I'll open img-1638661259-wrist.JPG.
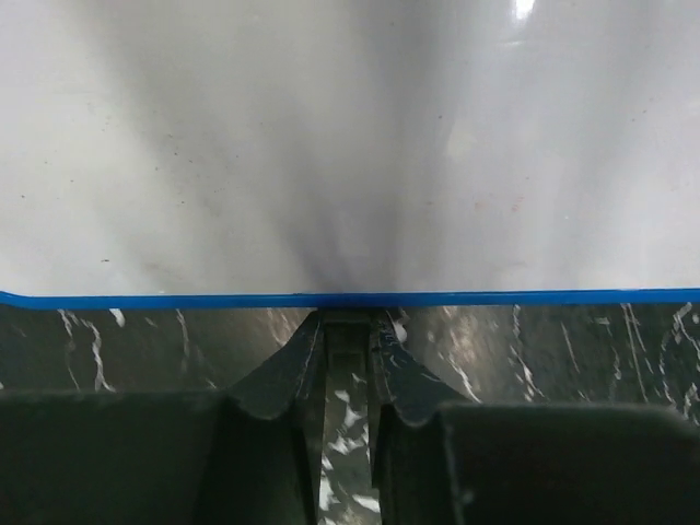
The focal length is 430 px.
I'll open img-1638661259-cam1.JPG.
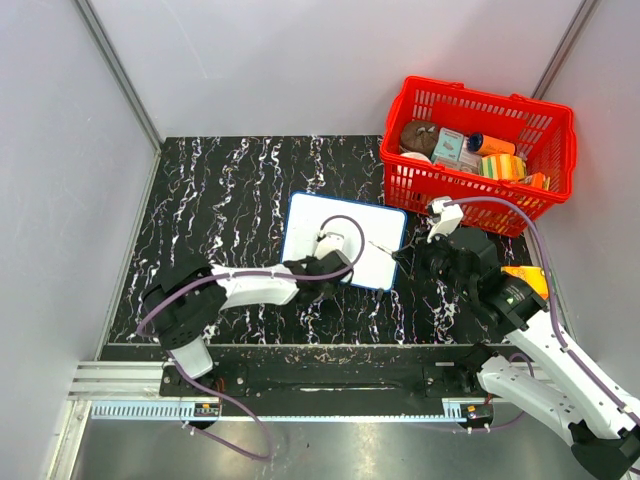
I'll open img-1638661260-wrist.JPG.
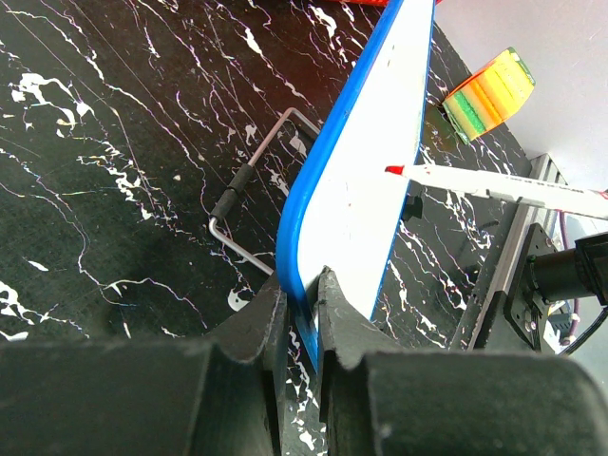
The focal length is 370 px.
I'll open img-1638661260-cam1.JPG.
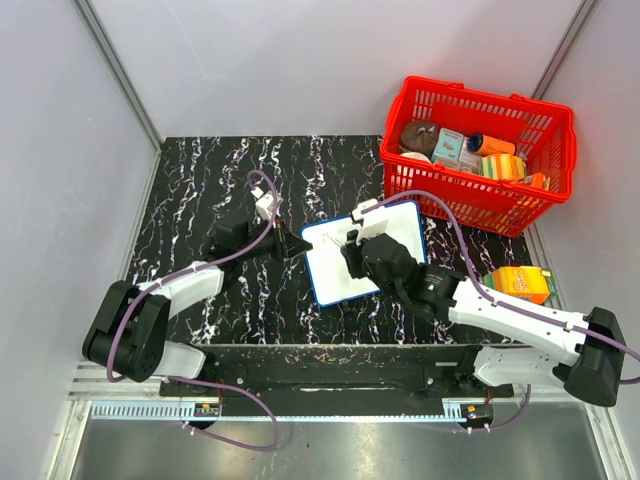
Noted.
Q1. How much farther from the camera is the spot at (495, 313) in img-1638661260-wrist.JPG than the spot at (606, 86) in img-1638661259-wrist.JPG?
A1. 332 millimetres

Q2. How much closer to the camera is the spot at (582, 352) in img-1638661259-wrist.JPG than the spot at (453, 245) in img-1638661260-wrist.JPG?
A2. 282 millimetres

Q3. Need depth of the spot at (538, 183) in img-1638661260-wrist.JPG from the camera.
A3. 139 millimetres

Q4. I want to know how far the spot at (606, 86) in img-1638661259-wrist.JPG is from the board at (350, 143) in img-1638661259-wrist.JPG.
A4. 62 millimetres

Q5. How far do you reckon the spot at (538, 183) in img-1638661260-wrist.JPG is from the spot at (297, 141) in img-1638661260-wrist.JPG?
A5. 236 millimetres

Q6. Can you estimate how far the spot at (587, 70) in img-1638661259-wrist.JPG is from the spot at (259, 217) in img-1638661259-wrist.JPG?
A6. 88 millimetres

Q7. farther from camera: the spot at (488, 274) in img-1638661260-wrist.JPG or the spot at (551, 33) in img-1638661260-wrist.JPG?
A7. the spot at (551, 33) in img-1638661260-wrist.JPG

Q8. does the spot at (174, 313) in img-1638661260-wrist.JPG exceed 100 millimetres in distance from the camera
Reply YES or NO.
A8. YES

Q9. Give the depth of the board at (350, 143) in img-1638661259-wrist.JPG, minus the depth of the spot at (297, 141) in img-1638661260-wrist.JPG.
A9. -238 millimetres

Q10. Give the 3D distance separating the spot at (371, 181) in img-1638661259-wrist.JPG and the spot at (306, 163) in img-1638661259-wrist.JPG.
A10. 17 millimetres

